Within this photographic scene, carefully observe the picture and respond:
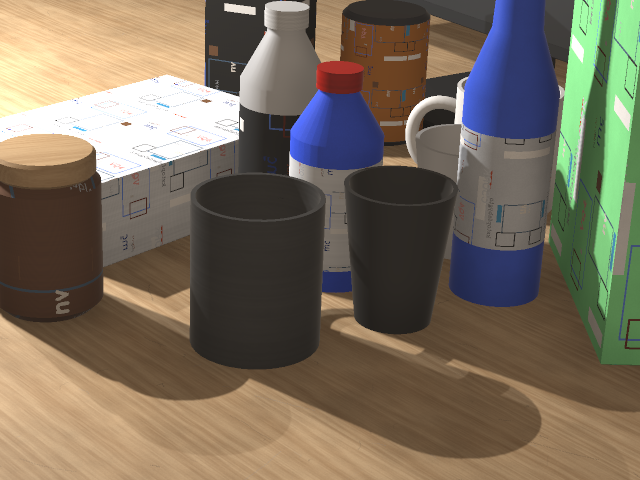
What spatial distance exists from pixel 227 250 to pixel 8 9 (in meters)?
0.873

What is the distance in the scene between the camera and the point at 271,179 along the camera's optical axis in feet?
2.872

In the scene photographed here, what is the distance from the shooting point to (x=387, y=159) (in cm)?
118.7

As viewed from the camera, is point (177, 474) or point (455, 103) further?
point (455, 103)

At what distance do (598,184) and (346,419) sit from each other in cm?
22.4

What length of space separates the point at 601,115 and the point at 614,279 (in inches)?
4.18

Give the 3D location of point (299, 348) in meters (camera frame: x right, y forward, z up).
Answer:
(-0.012, 0.848, -0.064)

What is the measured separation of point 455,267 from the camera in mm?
943

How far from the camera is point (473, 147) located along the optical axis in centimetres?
90.2

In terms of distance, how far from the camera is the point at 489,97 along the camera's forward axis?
884 mm

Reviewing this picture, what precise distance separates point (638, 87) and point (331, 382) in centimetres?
24.0

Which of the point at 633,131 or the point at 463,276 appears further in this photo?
the point at 463,276

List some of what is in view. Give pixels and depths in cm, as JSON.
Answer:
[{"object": "can", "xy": [388, 59], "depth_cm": 118.4}, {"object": "cup", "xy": [397, 244], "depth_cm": 85.9}]

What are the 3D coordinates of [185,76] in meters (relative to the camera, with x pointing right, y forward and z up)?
(-0.129, 1.384, 0.157)

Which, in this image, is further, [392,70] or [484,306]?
[392,70]

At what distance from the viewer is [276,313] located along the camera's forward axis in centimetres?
82.9

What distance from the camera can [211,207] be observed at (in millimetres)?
868

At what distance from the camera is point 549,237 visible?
3.386 feet
